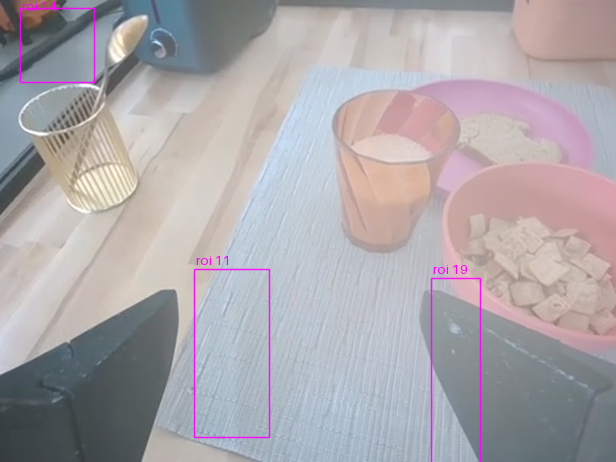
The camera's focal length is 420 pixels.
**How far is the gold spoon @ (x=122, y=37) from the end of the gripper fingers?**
32.2 cm

